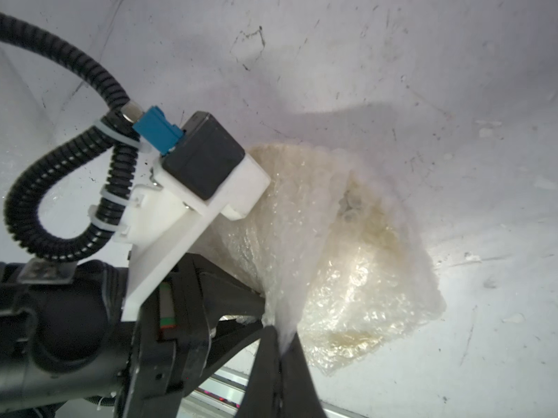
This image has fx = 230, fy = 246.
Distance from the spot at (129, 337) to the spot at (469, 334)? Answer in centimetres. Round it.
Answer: Best guess: 20 cm.
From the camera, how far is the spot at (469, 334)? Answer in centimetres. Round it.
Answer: The camera is 15 cm from the spot at (469, 334).
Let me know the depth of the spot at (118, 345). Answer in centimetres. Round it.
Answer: Estimated at 11 cm.
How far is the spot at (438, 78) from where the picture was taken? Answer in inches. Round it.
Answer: Somewhere near 5 in.
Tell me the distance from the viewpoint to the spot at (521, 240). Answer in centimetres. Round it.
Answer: I'd say 13 cm.
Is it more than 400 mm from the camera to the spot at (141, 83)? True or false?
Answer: False
